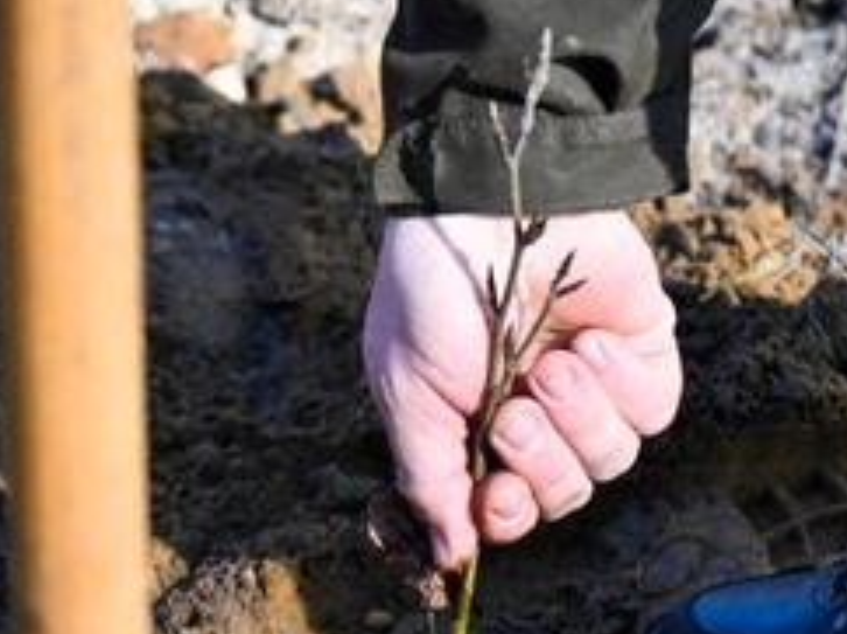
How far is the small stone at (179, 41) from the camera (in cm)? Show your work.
Edge pixels: (134, 41), (235, 42)
True size ≈ 13.8 cm
Size in pixels = √((235 - 134)² + (42 - 41)²) = 101 px
Focal length ≈ 2930 px
Depth = focal length × true size / size in pixels = 2930 × 13.8 / 101 = 400.3 cm
